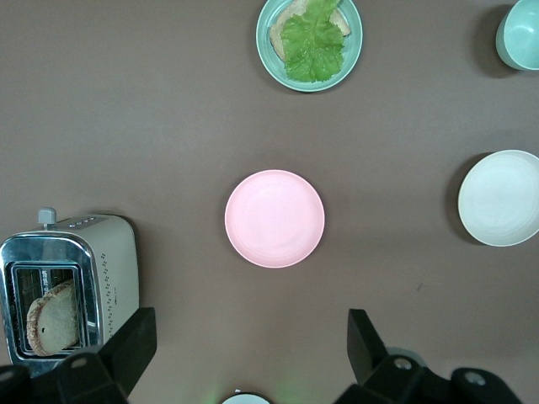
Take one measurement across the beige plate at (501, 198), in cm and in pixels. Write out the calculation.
True span: about 19.1 cm
Edge pixels: (498, 151), (498, 246)
Span in the image = 246 - 151 = 95 px
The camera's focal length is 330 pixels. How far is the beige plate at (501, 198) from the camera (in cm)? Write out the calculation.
Distance from the camera = focal length * true span / span in the image = 330 * 19.1 / 95 = 66.3 cm
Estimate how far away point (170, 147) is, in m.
0.650
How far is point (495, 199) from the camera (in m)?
0.663
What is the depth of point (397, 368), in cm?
10.4
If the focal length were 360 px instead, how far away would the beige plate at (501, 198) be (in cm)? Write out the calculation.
Distance from the camera = focal length * true span / span in the image = 360 * 19.1 / 95 = 72.4 cm
